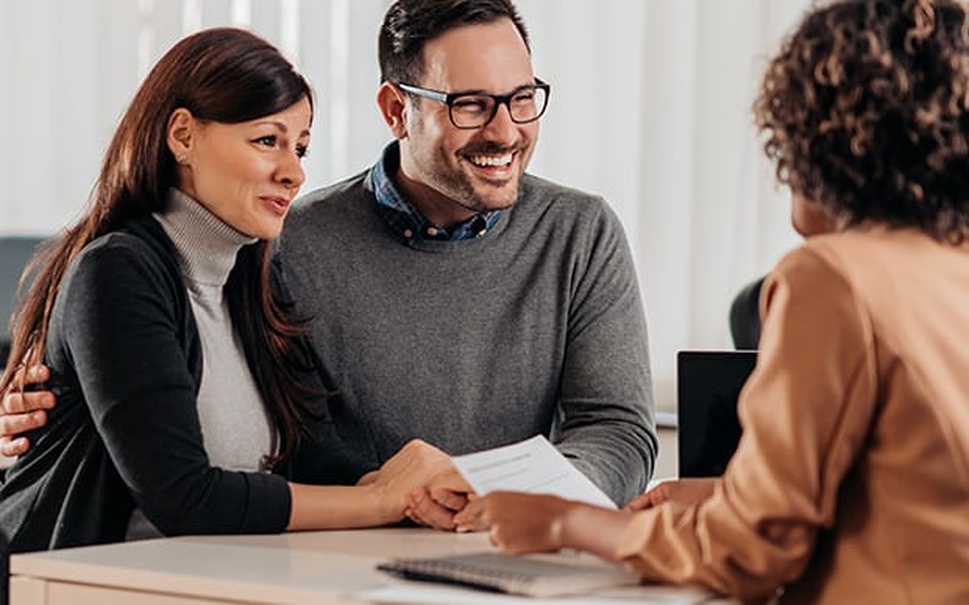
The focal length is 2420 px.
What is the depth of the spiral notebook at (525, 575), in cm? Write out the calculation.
Endpoints: (378, 570), (637, 575)
Physical size ≈ 22.3 cm
Apparent size = √((637 - 378)² + (575 - 570)²) = 259 px
Distance from the camera = focal length · physical size / apparent size = 2420 · 22.3 / 259 = 208.4 cm
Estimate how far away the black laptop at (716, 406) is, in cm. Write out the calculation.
Endpoints: (716, 350), (716, 476)
Physical size ≈ 13.0 cm
Apparent size = 476 - 350 = 126 px
Distance from the camera = focal length · physical size / apparent size = 2420 · 13.0 / 126 = 249.7 cm
